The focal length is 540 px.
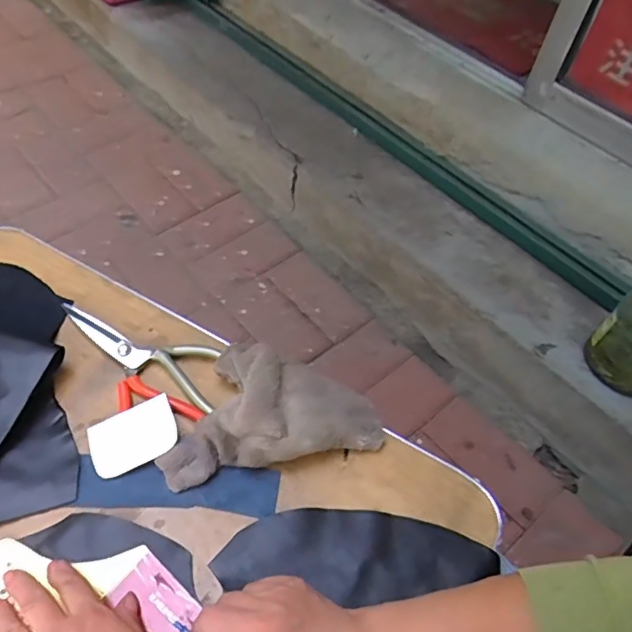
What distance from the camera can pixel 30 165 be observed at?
148.1 centimetres

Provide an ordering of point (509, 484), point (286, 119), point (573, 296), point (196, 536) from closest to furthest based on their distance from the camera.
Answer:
point (196, 536), point (509, 484), point (573, 296), point (286, 119)

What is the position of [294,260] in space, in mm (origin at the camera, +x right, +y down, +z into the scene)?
(-53, -135, 1336)

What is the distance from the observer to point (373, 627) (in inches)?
13.75

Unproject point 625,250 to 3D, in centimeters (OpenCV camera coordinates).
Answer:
(59.8, -12.6, 105.2)

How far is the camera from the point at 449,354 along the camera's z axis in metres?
1.172

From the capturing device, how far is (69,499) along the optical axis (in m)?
0.428

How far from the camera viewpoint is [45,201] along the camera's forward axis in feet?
4.621

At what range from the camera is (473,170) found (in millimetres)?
1280

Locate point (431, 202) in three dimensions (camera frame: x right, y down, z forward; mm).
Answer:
(278, -273, 1308)

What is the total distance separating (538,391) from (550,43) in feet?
2.348

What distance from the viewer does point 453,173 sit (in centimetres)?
131.7

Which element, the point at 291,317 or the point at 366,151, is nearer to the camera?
the point at 291,317

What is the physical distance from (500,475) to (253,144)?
38.51 inches

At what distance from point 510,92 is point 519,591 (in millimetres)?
1179

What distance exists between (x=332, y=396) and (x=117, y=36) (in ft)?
5.746

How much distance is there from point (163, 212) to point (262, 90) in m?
0.438

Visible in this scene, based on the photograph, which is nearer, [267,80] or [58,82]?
[267,80]

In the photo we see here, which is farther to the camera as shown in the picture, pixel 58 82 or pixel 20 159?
pixel 58 82

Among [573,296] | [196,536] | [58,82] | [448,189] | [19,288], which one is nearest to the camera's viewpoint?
[196,536]

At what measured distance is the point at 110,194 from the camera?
56.69 inches

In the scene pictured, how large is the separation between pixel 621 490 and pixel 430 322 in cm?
47.2

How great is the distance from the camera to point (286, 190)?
1402 mm
